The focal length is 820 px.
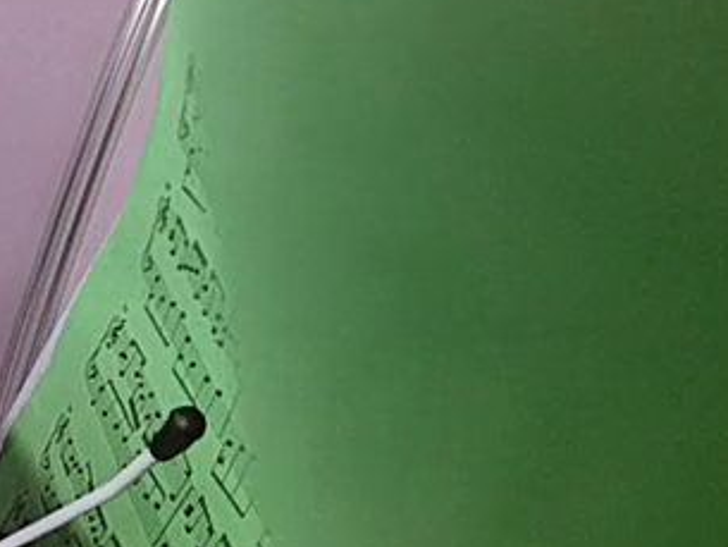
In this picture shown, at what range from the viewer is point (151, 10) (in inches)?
31.35

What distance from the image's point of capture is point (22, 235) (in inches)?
31.95

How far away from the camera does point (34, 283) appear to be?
33.52 inches

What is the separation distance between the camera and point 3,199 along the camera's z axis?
772 millimetres

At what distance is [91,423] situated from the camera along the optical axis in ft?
0.736

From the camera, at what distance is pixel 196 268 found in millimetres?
209

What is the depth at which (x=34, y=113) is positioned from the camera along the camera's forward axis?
75.5cm

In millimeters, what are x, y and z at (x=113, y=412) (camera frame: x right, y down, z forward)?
(-70, 40, 219)

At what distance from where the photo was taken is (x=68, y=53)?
754mm

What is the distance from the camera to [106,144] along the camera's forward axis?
822mm
